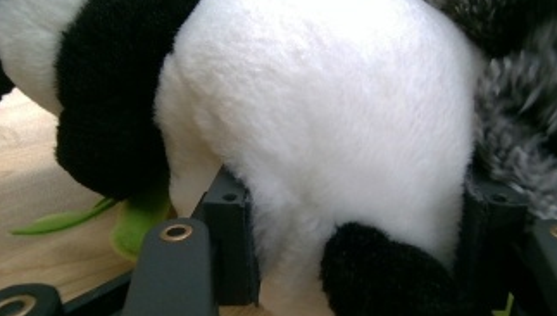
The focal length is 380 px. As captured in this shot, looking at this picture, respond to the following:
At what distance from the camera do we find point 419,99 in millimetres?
78

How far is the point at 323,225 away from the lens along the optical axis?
0.082 meters

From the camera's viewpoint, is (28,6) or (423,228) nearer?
(423,228)

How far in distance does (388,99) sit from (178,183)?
6.6 cm

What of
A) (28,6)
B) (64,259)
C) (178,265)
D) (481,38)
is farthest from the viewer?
(64,259)

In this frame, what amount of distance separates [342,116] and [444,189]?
0.028m

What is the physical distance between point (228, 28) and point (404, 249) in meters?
0.060

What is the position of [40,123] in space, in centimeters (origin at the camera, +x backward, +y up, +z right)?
(-24.3, 2.1, -14.6)

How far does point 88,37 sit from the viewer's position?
0.123m

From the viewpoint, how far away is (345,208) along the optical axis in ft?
0.263

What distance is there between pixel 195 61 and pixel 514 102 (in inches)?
3.10

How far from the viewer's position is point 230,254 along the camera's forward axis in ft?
0.264

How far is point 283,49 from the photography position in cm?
7.9

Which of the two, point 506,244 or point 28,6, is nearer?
point 506,244

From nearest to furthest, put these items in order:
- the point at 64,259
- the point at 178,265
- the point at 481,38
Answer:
1. the point at 178,265
2. the point at 481,38
3. the point at 64,259

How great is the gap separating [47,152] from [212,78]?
188 mm

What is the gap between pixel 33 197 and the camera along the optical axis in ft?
0.673

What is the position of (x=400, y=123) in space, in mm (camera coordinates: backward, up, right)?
(-78, 7, 26)

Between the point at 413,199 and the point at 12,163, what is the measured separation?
8.72 inches

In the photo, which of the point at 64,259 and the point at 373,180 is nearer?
the point at 373,180

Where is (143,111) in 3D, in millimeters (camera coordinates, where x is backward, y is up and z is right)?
(-133, 16, -46)

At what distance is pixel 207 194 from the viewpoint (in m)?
0.081

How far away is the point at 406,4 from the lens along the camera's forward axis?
8.1cm
